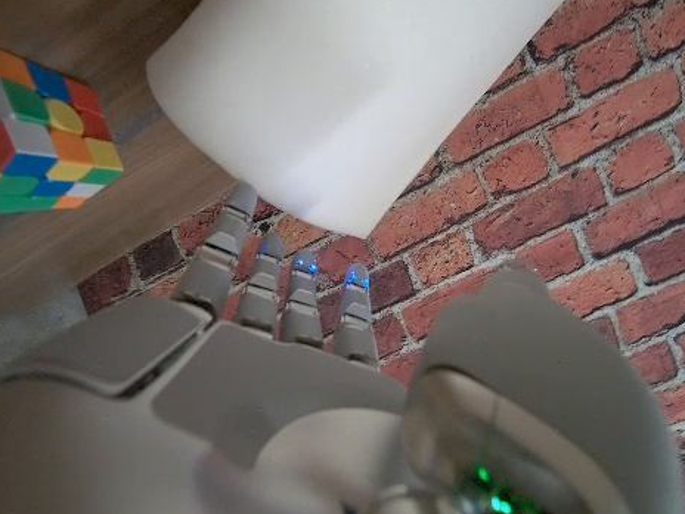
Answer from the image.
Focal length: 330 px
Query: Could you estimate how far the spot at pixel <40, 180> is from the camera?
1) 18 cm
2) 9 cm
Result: 1
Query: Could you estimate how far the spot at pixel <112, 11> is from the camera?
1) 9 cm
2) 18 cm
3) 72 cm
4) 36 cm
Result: 2
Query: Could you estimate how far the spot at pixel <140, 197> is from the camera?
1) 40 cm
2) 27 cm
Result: 1
